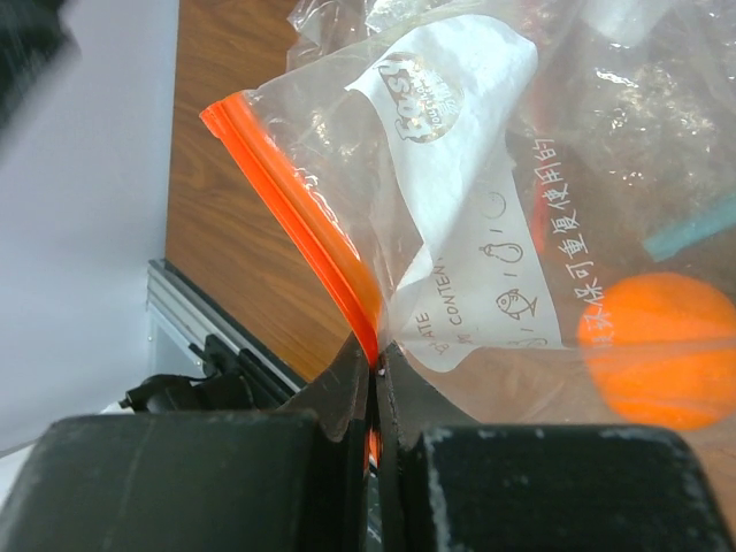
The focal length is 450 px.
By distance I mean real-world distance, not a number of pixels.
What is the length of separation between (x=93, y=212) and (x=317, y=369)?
0.404 meters

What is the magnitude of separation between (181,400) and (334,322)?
8.11 inches

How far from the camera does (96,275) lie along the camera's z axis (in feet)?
2.218

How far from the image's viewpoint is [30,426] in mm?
714

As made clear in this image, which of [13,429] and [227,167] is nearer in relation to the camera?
[227,167]

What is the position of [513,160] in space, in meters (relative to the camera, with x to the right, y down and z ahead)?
(0.083, -0.075, 0.274)

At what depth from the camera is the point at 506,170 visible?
27.1 centimetres

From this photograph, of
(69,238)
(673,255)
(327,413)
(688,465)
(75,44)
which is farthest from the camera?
(69,238)

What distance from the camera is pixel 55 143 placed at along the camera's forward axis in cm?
55.6

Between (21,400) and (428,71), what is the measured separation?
78.6 cm

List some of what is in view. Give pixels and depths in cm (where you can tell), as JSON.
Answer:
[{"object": "printed white label", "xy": [460, 173]}, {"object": "orange", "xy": [661, 351], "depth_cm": 26.5}]

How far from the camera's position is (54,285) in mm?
639

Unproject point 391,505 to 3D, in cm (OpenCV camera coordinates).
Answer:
(0.2, 2.8, 5.6)

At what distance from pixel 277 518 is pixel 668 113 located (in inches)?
11.53

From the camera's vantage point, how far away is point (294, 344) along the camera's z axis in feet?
1.725

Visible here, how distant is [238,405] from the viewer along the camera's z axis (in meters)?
0.560

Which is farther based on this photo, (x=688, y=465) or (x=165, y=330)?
(x=165, y=330)

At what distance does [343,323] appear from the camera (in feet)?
1.526
